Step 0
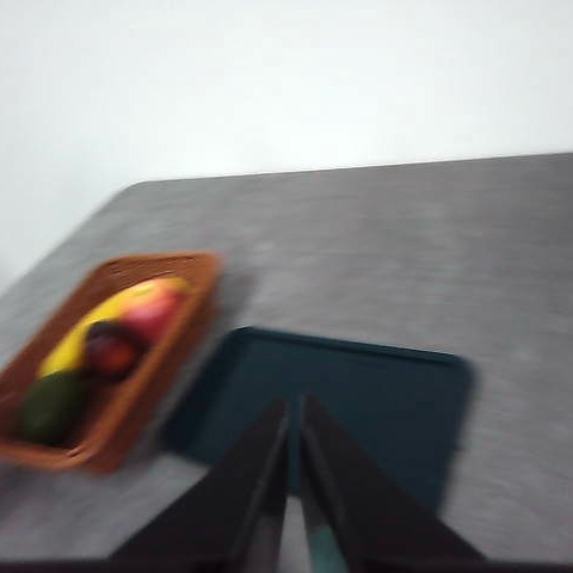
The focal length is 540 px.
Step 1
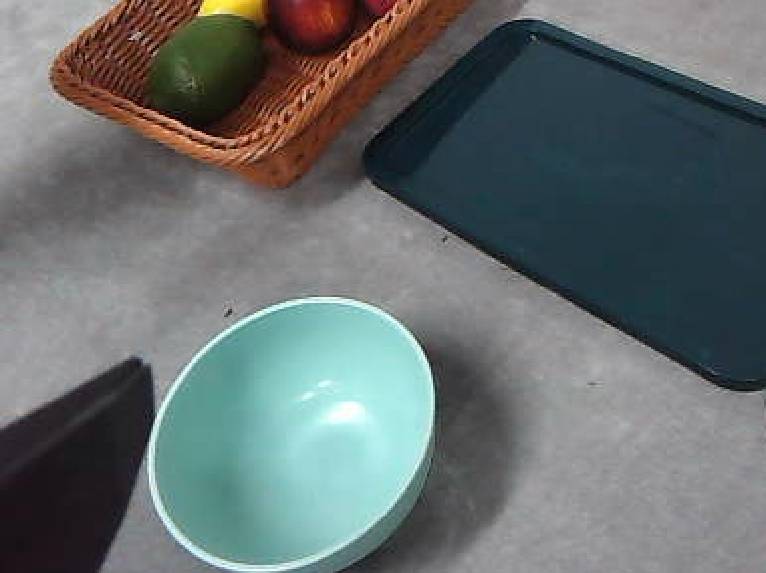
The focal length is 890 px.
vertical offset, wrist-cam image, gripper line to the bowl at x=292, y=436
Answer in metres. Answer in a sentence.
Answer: In the wrist camera image, the vertical offset of the bowl at x=292, y=436 from the gripper's pointing line is 0.190 metres down.
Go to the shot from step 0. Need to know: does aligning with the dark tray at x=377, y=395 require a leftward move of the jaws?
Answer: no
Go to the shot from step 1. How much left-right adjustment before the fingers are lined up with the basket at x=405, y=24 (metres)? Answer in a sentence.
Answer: The lateral shift required before the jaws line up with the basket at x=405, y=24 is 0.033 metres to the left.
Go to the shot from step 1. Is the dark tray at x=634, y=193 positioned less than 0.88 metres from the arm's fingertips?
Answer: yes
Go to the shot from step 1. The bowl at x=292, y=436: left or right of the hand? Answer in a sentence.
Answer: To line up with the bowl at x=292, y=436, the gripper must shift left.
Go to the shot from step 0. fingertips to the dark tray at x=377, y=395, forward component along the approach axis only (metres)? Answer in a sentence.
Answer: Along the gripper's pointing direction, the dark tray at x=377, y=395 lies ahead of the fingertips by 0.303 metres.
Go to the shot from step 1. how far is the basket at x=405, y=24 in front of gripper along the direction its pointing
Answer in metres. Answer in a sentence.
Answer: The fingertips would come level with the basket at x=405, y=24 after a forward move of 0.426 metres.
